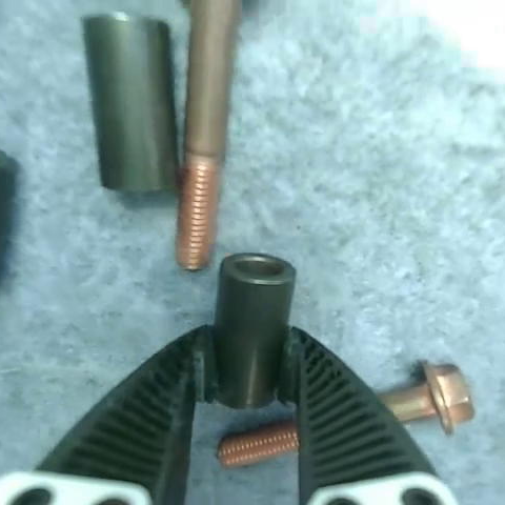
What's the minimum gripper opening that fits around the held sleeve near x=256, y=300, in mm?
~17 mm
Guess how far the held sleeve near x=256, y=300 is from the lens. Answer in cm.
~10 cm
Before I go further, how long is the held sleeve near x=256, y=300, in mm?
~37 mm
